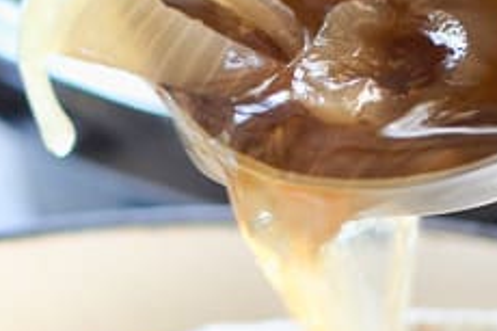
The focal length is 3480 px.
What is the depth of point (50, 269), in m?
0.630
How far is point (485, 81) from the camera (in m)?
0.589
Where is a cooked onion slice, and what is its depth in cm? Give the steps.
Position in the image: (145, 20)
Edge pixels: (20, 27), (294, 16)
Size in pixels = √((294 − 20)² + (27 − 16)²) = 274 px
True size ≈ 4.6 cm
Distance = focal length × true size / size in pixels = 3480 × 4.6 / 274 = 58.4 cm
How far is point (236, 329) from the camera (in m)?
0.623
